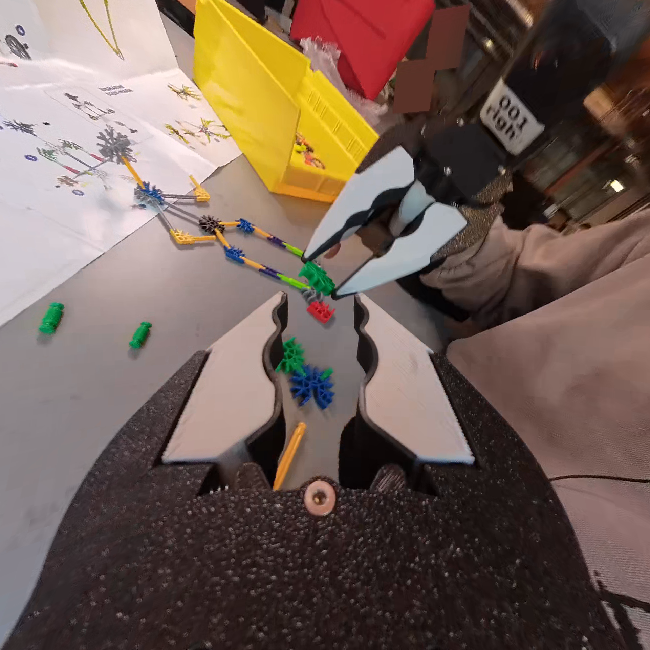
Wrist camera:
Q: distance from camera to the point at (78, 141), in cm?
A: I'd say 23.5 centimeters.
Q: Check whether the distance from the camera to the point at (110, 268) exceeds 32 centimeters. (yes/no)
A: No.
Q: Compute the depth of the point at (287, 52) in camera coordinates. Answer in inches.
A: Around 18.6 inches.
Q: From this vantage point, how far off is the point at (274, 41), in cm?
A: Roughly 44.9 centimeters.
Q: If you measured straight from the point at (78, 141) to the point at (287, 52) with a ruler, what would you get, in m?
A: Somewhere around 0.420 meters.
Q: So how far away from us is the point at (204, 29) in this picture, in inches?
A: I'd estimate 14.6 inches.
